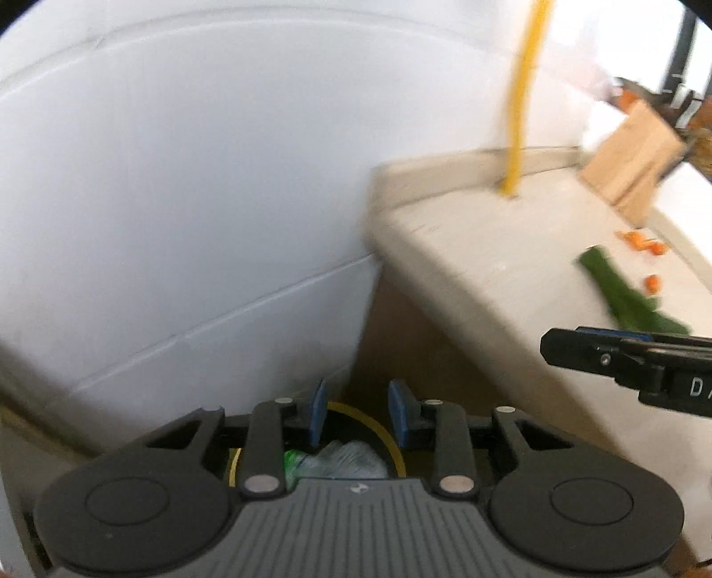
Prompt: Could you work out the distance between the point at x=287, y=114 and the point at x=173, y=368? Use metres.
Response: Around 0.253 metres.

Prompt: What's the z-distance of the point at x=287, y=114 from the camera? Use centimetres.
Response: Around 19.1 centimetres.

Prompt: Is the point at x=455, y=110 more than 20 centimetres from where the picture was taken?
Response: Yes

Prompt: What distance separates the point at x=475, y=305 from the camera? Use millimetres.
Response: Estimated at 253 millimetres.

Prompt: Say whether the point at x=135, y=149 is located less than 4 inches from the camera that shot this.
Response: No

